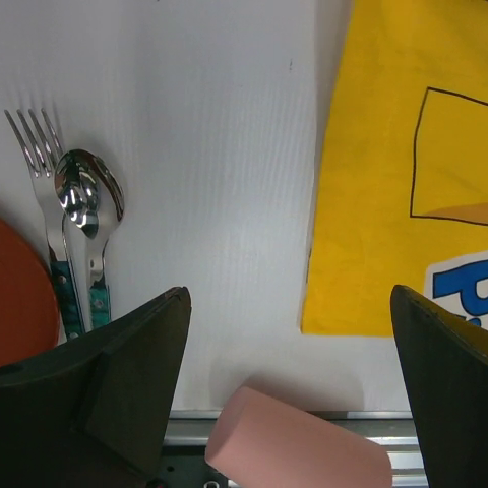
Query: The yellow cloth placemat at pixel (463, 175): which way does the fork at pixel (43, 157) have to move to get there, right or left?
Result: right
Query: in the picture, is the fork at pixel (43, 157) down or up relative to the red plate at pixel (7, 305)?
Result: up
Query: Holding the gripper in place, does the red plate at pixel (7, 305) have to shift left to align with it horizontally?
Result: no
